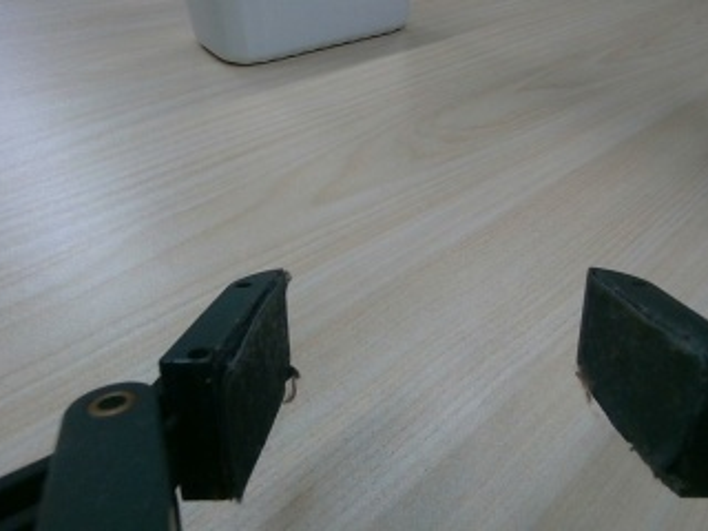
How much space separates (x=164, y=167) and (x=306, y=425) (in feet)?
0.464

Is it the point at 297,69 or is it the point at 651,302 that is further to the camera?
the point at 297,69

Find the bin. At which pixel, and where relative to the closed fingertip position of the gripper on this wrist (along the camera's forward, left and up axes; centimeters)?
[295,27], offset (17.6, 5.4, 14.8)

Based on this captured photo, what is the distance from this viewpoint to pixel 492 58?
12.46 inches

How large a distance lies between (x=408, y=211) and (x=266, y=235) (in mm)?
57

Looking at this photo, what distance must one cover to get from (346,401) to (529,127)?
7.38 inches

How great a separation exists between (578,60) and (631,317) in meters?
0.304

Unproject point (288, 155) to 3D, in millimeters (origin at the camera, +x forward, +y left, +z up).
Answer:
(225, 29, 50)

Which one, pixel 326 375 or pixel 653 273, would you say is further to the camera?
pixel 653 273

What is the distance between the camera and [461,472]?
11.7cm

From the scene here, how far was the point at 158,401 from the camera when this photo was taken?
2.62 inches

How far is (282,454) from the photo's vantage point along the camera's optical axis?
122 mm

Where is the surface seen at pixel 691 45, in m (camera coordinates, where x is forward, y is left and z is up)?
(0.345, -0.260, 0.170)

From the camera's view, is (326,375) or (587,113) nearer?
(326,375)

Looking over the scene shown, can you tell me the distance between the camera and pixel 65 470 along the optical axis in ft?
0.179

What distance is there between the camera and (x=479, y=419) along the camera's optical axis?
128 millimetres

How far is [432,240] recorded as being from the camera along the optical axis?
18.2 centimetres

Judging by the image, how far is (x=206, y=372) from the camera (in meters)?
0.066
